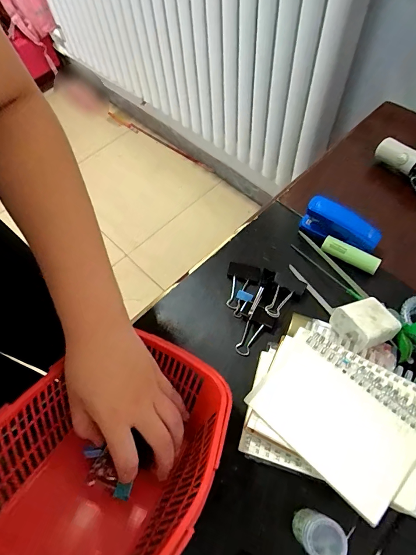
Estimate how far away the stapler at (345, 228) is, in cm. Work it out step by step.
Opposite edges: (305, 211), (379, 242)
Actual size ≈ 10.6 cm
Size in pixels = √((379 - 305)² + (242 - 211)²) = 80 px
Focal length ≈ 340 px
Distance = focal length × actual size / size in pixels = 340 × 10.6 / 80 = 45.0 cm
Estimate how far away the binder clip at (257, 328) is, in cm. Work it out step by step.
Opposite edges: (271, 316), (236, 352)
Actual size ≈ 6.0 cm
Size in pixels = √((271 - 236)² + (352 - 316)²) = 50 px
Distance = focal length × actual size / size in pixels = 340 × 6.0 / 50 = 40.8 cm
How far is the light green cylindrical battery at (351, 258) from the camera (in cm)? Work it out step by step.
Opposite edges: (323, 241), (378, 267)
Actual size ≈ 8.0 cm
Size in pixels = √((378 - 323)² + (267 - 241)²) = 61 px
Distance = focal length × actual size / size in pixels = 340 × 8.0 / 61 = 44.6 cm
